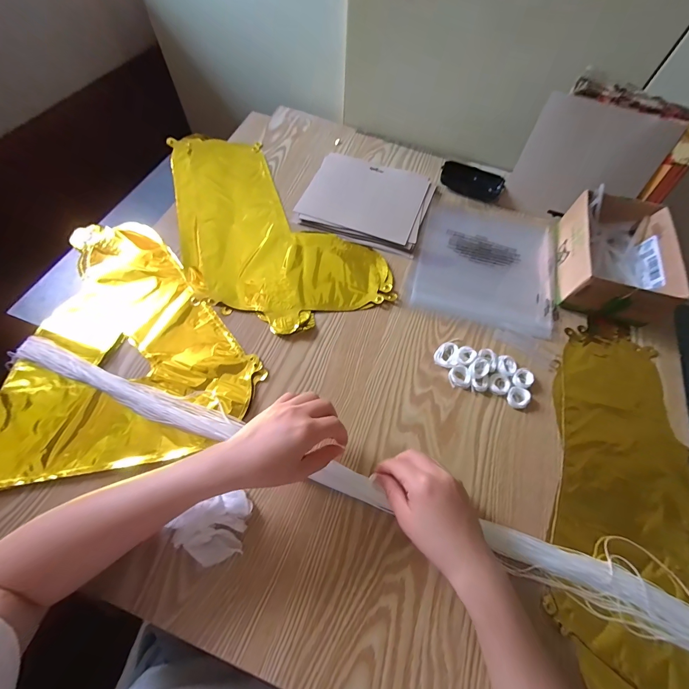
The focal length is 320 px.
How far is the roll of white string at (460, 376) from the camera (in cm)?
41.2
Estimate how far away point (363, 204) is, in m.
0.543
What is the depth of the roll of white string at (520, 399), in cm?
40.3
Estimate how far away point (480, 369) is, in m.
0.405
